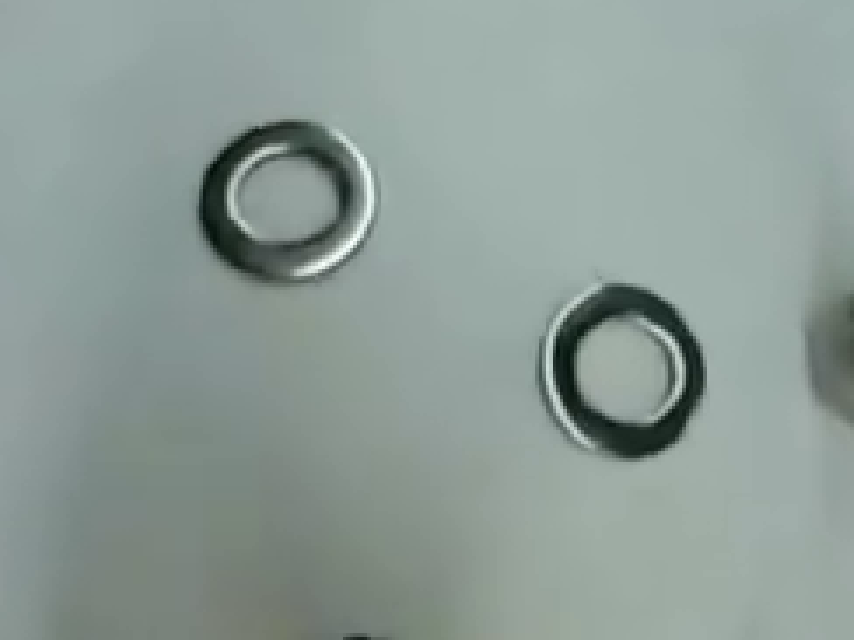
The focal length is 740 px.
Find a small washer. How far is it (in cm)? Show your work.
Location: (271, 260)
Edge pixels: (201, 202), (376, 202)
Size in the image = 376 - 201 = 175 px
Actual size: about 3.5 cm
Distance = focal length * actual size / size in the image = 740 * 3.5 / 175 = 14.8 cm
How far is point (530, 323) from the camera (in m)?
0.142
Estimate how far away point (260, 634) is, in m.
0.126
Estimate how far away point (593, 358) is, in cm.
13.9
